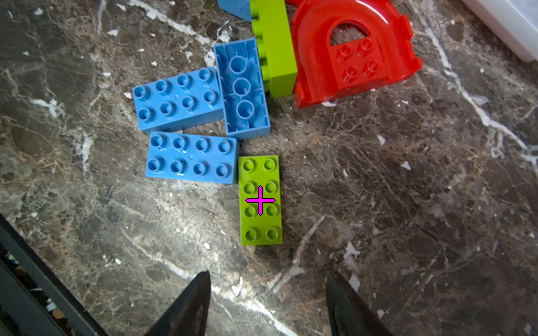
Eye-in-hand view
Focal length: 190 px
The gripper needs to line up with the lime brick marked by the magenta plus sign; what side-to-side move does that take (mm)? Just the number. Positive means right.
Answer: -3
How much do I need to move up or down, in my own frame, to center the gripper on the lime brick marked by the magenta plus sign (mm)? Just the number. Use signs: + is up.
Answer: 5
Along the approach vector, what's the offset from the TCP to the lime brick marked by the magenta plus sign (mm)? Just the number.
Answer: 59
